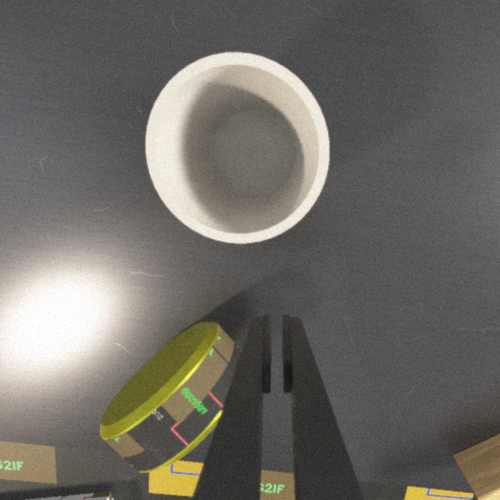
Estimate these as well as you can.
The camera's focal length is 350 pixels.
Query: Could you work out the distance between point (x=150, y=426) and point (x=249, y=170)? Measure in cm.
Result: approx. 15 cm
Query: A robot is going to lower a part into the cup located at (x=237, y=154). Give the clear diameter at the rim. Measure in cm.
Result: approx. 7 cm
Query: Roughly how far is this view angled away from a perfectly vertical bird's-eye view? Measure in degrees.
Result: approx. 16°
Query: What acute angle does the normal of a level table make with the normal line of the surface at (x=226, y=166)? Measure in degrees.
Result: approx. 0°
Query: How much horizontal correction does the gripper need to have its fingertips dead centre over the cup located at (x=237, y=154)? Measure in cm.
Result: approx. 6 cm
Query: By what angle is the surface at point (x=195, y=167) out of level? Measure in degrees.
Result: approx. 84°
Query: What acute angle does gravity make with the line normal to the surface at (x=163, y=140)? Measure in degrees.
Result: approx. 88°
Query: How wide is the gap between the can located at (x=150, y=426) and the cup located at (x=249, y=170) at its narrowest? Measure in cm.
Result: approx. 7 cm
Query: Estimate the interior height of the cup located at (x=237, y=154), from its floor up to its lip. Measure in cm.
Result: approx. 8 cm
